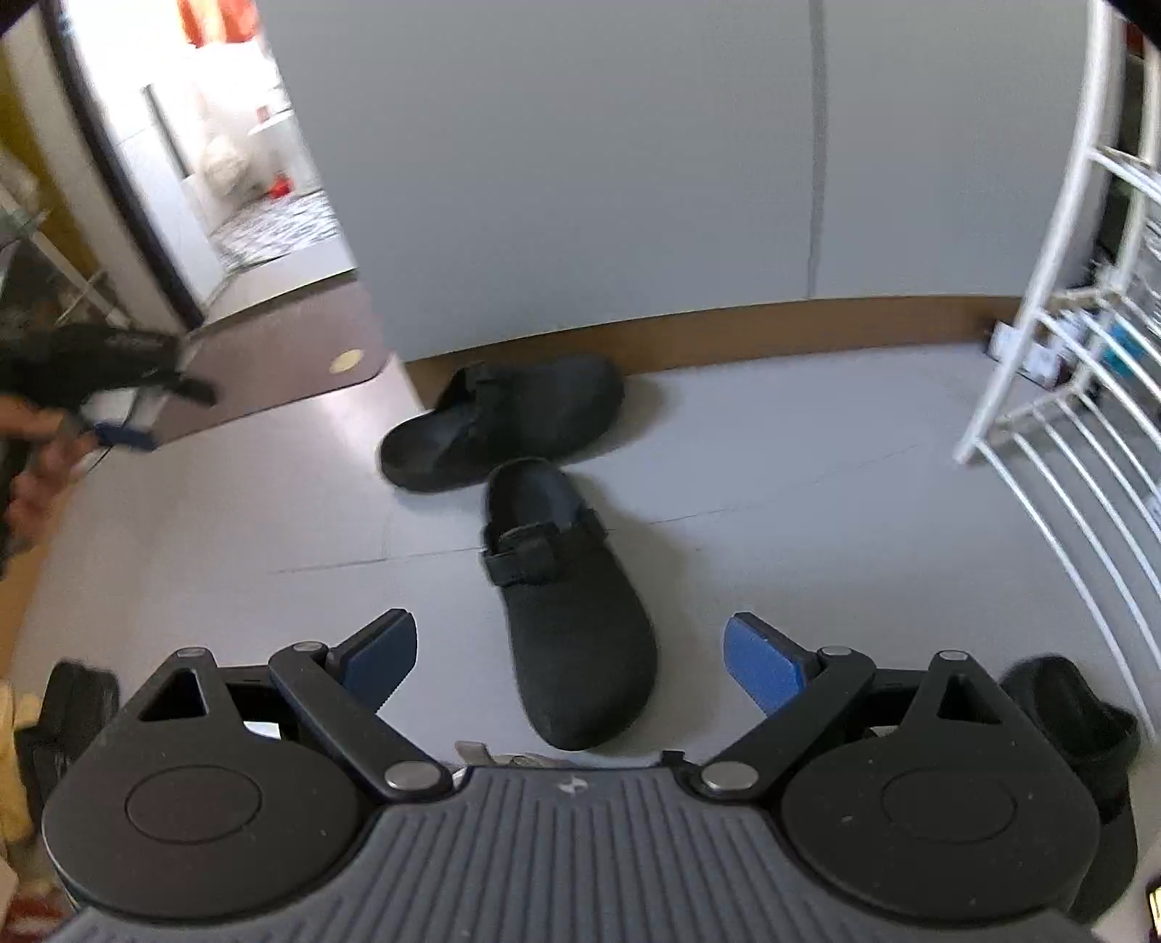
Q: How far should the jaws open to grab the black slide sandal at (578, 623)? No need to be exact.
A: approximately 10 cm
